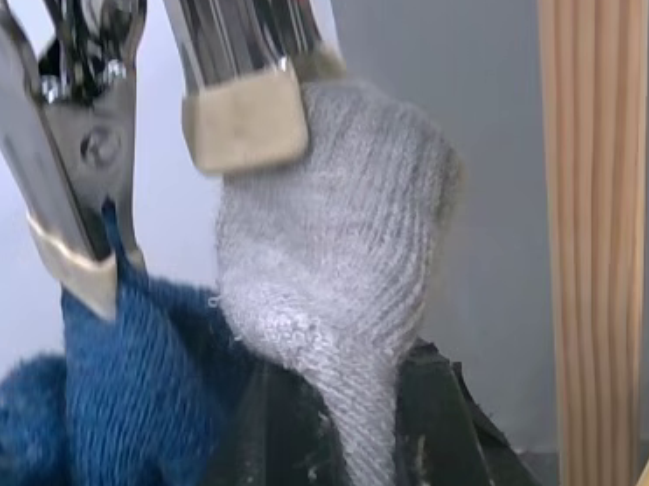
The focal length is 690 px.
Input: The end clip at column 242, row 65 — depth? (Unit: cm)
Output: I'd say 9.4 cm.
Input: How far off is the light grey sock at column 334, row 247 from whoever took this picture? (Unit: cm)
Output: Around 8.6 cm.
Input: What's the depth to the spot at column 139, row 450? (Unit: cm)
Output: It's about 8.4 cm away.
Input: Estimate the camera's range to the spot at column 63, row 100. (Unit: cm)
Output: About 8.9 cm from the camera.
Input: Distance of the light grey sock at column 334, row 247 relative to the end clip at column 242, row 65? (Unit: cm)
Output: Close to 2.8 cm.
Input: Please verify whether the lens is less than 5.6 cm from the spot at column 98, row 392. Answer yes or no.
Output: no
